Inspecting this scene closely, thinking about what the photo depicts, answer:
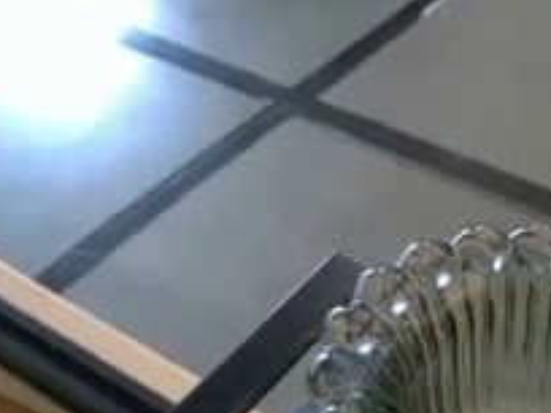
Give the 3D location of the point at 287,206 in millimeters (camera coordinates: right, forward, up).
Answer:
(30, 1773, -1)

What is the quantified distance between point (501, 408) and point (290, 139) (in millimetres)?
1856

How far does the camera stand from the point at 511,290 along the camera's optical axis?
92 millimetres

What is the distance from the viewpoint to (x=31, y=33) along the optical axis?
2.420 m

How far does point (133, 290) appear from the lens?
1652 mm

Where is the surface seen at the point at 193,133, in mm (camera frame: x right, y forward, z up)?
(-172, 2006, 159)

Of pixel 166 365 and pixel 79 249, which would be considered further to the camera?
pixel 79 249

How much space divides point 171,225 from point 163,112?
1.314 feet

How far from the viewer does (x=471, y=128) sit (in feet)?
6.245

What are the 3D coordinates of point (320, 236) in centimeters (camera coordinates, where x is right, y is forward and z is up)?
(9.0, 169.8, -5.8)

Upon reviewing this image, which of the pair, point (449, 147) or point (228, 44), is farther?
point (228, 44)

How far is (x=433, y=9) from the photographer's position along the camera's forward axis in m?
2.315

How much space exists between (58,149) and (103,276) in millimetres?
440

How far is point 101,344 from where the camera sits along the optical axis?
0.380 m

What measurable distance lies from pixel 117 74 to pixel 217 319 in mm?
879

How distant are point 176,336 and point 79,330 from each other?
3.885ft

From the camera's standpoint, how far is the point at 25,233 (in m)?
1.821

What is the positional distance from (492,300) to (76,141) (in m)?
1.995

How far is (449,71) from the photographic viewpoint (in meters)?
2.087

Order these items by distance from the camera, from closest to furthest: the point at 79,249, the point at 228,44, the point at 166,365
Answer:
the point at 166,365
the point at 79,249
the point at 228,44

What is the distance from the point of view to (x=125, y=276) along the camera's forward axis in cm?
168.6

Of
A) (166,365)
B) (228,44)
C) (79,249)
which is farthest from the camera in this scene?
(228,44)
